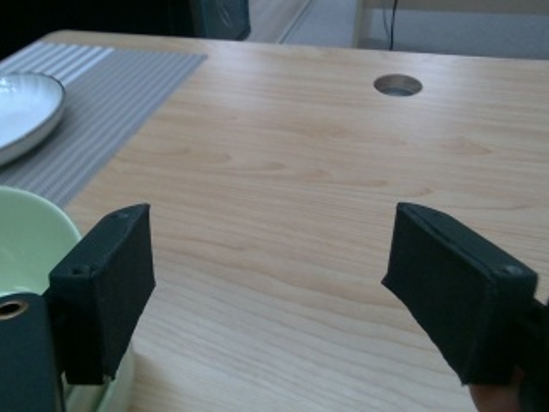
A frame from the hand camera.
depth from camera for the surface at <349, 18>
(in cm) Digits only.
233.5
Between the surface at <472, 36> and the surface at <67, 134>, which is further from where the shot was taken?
surface at <472, 36>
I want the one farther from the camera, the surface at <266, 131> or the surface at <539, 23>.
surface at <539, 23>
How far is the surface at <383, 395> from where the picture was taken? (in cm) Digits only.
19.6
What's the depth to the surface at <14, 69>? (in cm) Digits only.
49.3
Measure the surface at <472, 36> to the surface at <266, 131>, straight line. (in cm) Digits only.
206.9
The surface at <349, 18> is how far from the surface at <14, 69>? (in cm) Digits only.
223.5
